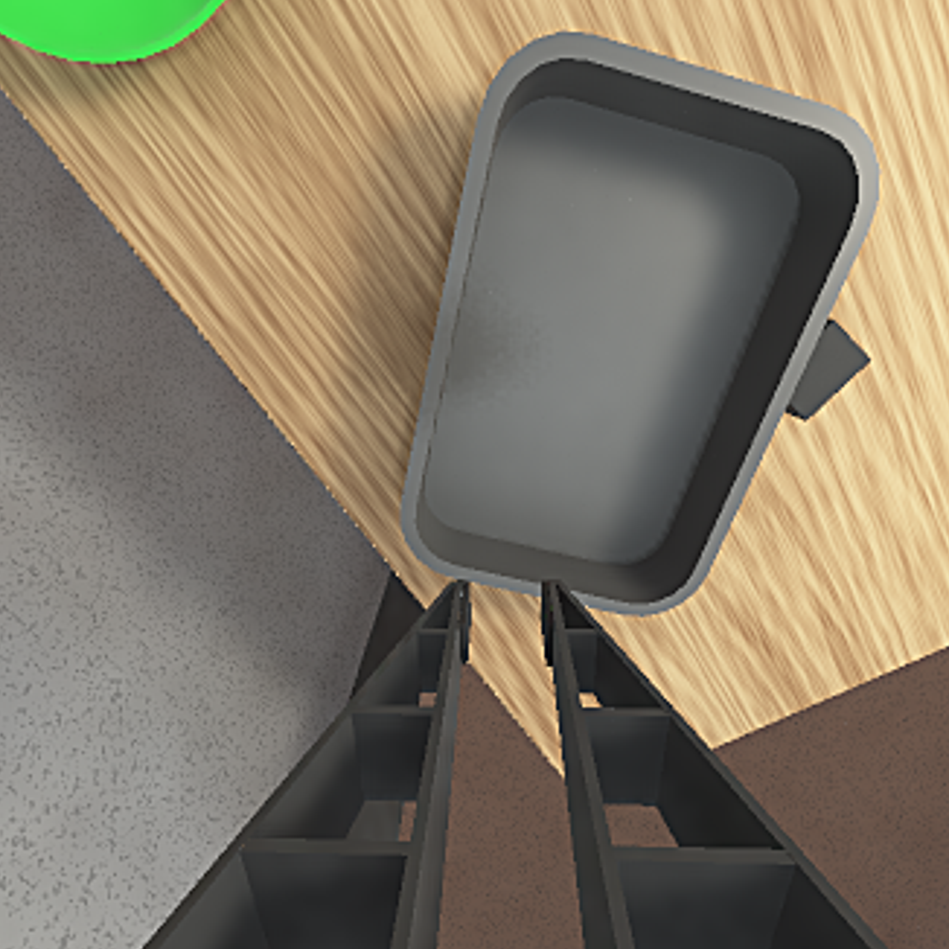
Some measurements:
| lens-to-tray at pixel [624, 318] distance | 287 mm. |
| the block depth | 279 mm. |
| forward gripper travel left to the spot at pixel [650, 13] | 196 mm. |
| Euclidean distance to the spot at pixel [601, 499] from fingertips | 204 mm. |
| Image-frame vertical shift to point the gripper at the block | Up. |
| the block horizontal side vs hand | Right. |
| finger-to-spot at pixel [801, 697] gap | 353 mm. |
